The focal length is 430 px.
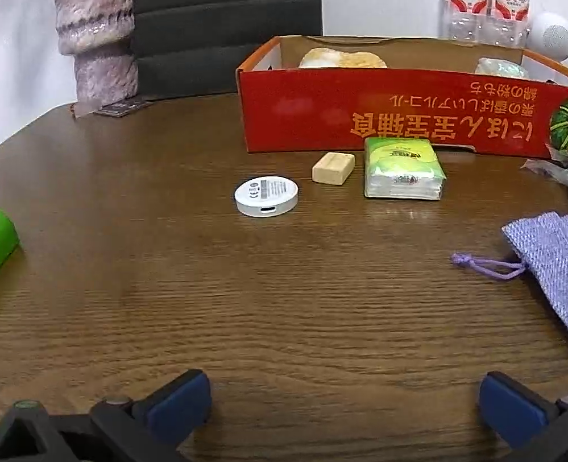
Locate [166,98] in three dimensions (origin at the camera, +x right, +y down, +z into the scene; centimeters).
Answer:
(-16.4, -18.2, 55.1)

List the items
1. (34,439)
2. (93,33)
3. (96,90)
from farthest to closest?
(96,90) → (93,33) → (34,439)

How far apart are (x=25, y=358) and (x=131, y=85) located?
490 millimetres

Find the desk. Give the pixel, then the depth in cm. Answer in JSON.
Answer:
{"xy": [292, 299], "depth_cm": 19.8}

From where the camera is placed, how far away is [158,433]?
0.103m

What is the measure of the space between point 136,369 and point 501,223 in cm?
21.8

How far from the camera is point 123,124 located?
478 millimetres

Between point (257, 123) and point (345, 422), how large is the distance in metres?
0.249

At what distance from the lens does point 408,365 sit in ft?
0.516

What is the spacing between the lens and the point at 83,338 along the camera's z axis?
187mm

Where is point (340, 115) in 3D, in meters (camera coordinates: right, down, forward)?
(0.042, -0.090, 0.321)

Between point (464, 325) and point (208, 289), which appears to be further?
point (208, 289)

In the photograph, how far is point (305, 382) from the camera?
0.156m

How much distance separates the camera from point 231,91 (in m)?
0.544

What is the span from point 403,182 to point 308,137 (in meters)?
0.105

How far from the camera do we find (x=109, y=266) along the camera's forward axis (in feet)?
0.769

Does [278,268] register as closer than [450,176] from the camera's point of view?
Yes

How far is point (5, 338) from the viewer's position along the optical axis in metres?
0.191
